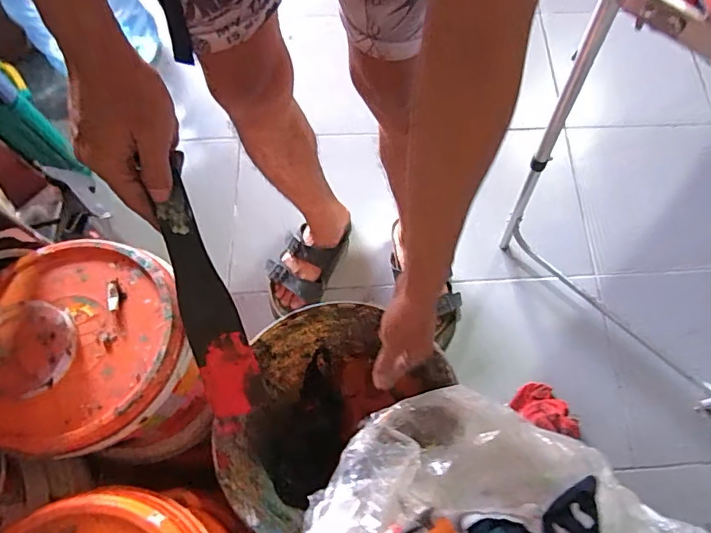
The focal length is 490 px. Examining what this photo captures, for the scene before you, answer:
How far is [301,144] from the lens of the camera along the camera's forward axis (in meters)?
0.81

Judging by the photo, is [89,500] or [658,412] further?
[658,412]

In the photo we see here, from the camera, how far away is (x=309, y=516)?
50.1 centimetres

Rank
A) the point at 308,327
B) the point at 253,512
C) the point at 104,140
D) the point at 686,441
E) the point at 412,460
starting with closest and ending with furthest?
the point at 104,140 → the point at 412,460 → the point at 253,512 → the point at 308,327 → the point at 686,441

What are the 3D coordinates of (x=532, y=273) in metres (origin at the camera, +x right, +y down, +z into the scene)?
(0.399, 0.016, 1.039)

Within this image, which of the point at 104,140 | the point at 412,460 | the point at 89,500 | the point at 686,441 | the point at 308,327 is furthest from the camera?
the point at 686,441

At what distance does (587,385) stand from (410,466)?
604mm

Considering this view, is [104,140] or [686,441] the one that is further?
[686,441]

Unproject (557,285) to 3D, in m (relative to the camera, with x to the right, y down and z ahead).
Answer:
(0.446, 0.041, 1.012)

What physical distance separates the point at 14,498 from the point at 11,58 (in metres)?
1.06

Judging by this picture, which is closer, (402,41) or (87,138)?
(87,138)

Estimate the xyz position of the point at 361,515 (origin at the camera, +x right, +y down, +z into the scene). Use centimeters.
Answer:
(1.0, 24.0, 47.5)

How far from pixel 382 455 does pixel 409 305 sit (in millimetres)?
165

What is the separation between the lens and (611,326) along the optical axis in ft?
3.19

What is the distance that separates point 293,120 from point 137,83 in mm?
389

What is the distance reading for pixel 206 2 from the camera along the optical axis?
559 millimetres

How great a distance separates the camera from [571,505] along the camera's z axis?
1.750ft

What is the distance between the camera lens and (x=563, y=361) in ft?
3.20

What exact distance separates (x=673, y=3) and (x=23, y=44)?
1.35 meters

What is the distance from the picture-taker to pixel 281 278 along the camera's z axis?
1.06 meters

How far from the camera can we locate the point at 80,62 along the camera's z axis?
0.38m

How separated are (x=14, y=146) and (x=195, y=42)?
627 millimetres

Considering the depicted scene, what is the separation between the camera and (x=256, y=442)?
0.78 meters
